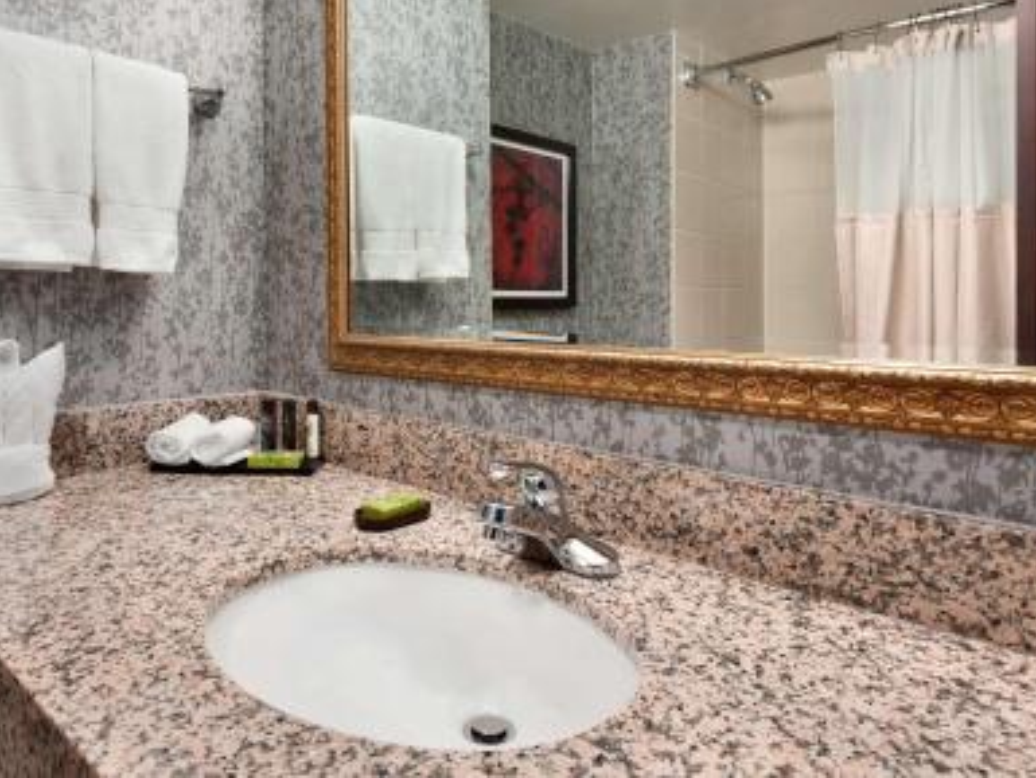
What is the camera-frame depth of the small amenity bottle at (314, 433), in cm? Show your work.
Edge pixels: (314, 399), (314, 461)
Actual span across the line of sight: about 10.9 cm
Apparent span = 461 - 399 = 62 px
Focal length: about 770 px
Distance = focal length * actual span / apparent span = 770 * 10.9 / 62 = 135.4 cm
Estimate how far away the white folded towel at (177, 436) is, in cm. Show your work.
Edge pixels: (146, 457), (211, 423)
Actual span across the line of sight: about 12.5 cm
Apparent span = sqrt((211 - 146)^2 + (457 - 423)^2) = 73 px
Distance = focal length * actual span / apparent span = 770 * 12.5 / 73 = 131.8 cm
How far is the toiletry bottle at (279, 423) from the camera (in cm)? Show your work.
Edge pixels: (280, 398), (279, 449)
Actual span across the line of sight: about 9.5 cm
Apparent span = sqrt((280 - 279)^2 + (449 - 398)^2) = 51 px
Distance = focal length * actual span / apparent span = 770 * 9.5 / 51 = 143.4 cm
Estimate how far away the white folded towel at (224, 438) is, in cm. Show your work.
Edge pixels: (191, 456), (258, 428)
Actual span across the line of sight: about 12.4 cm
Apparent span = sqrt((258 - 191)^2 + (456 - 428)^2) = 73 px
Distance = focal length * actual span / apparent span = 770 * 12.4 / 73 = 130.8 cm
